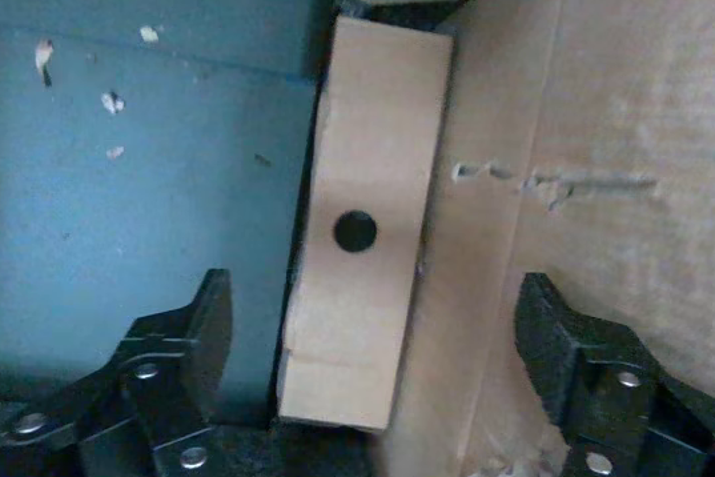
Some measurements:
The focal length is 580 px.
How far apart, point to point, are the cardboard box seen at (x=368, y=276) and the dark foam block seen at (x=121, y=208)?
[a] 26.9 centimeters
[b] 12.5 centimeters
Answer: [b] 12.5 centimeters
Before the grasp: does the cardboard box fit within a 2 centimeters grip aperture?
[a] Yes
[b] No
Answer: [b] No
Estimate how far from the lens the dark foam block is.
[a] 45.3 centimeters
[b] 17.1 centimeters
[c] 73.7 centimeters
[d] 27.8 centimeters
Answer: [d] 27.8 centimeters
Along whichever side is longest, how long is the cardboard box?
[a] 8.4 centimeters
[b] 4.2 centimeters
[c] 17.1 centimeters
Answer: [c] 17.1 centimeters
